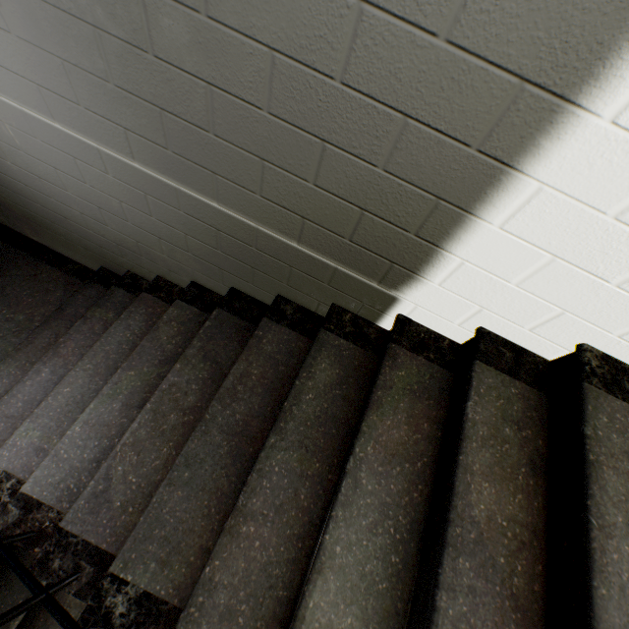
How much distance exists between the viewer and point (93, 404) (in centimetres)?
166

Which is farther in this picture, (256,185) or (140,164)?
(140,164)

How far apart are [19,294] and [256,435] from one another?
244 centimetres

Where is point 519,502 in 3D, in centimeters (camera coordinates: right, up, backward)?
(67, -62, -103)

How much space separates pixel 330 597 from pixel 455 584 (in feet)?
1.21

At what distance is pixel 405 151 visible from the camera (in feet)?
2.97

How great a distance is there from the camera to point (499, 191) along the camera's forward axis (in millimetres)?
887

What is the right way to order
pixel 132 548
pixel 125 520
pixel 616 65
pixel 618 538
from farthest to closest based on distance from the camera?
pixel 125 520
pixel 132 548
pixel 618 538
pixel 616 65

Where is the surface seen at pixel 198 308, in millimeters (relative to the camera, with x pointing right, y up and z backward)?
(-752, 41, -2031)

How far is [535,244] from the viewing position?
0.97 m

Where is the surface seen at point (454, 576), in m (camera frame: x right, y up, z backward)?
(0.40, -0.75, -0.90)

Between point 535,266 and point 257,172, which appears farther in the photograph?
point 257,172

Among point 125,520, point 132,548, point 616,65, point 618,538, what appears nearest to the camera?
point 616,65

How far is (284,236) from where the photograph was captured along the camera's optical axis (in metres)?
1.40

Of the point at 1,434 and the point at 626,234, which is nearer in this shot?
the point at 626,234

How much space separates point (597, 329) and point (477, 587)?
93cm

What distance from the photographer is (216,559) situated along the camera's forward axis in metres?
1.07

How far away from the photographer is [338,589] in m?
0.97

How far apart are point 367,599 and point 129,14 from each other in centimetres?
189

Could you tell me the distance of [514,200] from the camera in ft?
2.93

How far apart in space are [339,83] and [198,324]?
61.2 inches

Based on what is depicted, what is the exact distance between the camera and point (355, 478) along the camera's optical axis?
44.1 inches

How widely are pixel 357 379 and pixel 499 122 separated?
1086 millimetres
